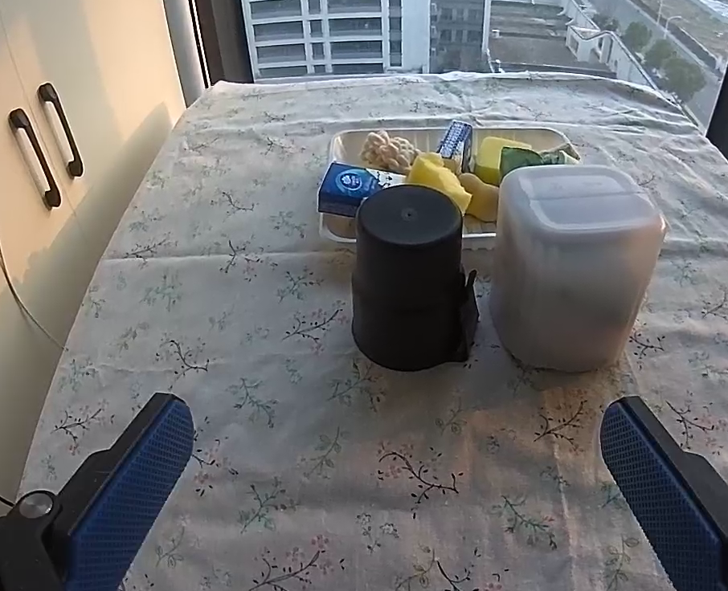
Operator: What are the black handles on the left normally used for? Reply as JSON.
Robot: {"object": "black handles", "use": "opening and closing cabinet doors"}
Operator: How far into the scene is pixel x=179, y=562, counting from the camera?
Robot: 0.272 m
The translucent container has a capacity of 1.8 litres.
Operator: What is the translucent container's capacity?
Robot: 1.8 litres
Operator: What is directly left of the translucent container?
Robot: a black cylindrical object
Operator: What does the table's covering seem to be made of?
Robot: fabric
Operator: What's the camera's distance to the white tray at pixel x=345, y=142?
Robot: 0.548 m
